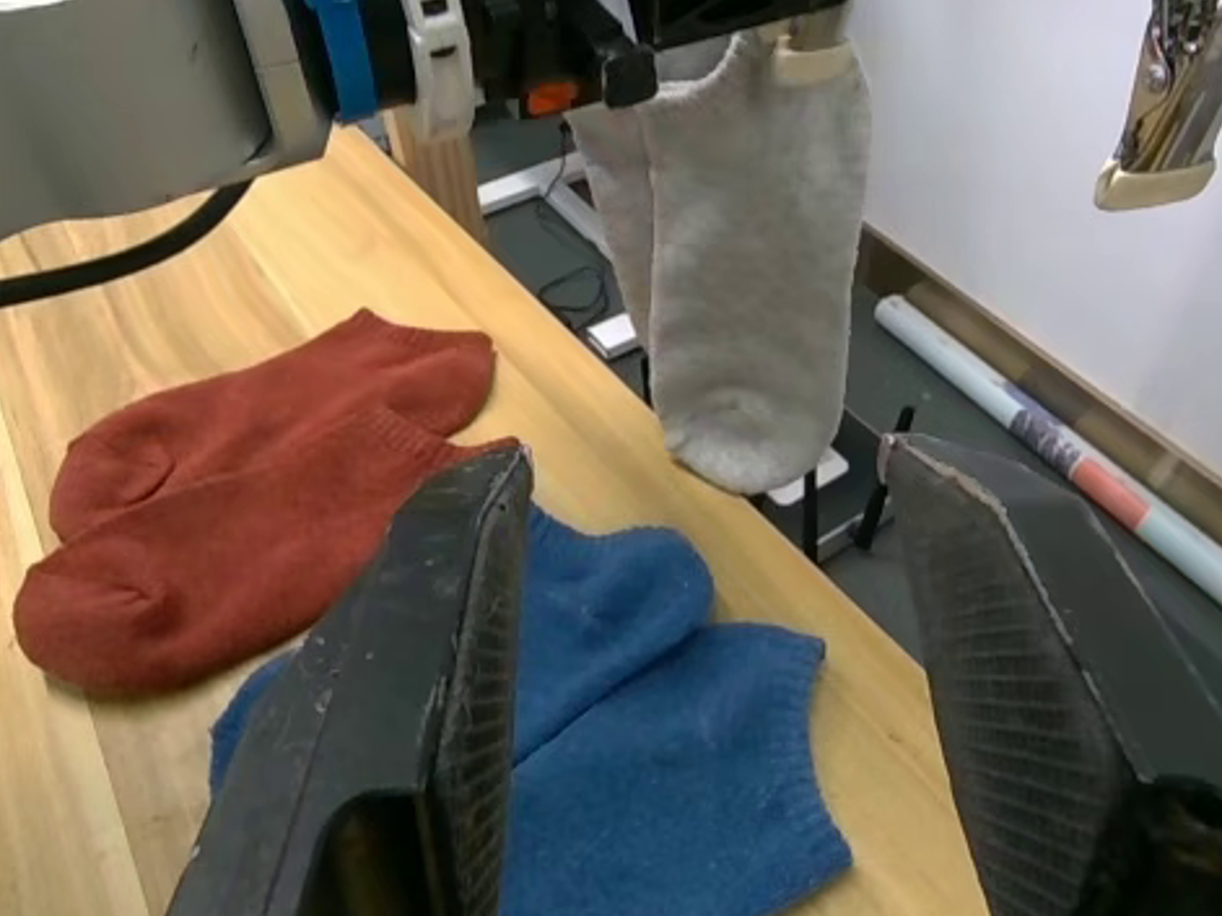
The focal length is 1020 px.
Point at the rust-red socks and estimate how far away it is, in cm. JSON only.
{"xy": [237, 499], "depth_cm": 39.3}
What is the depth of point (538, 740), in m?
0.31
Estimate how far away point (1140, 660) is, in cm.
6.3
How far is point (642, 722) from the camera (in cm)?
30.5
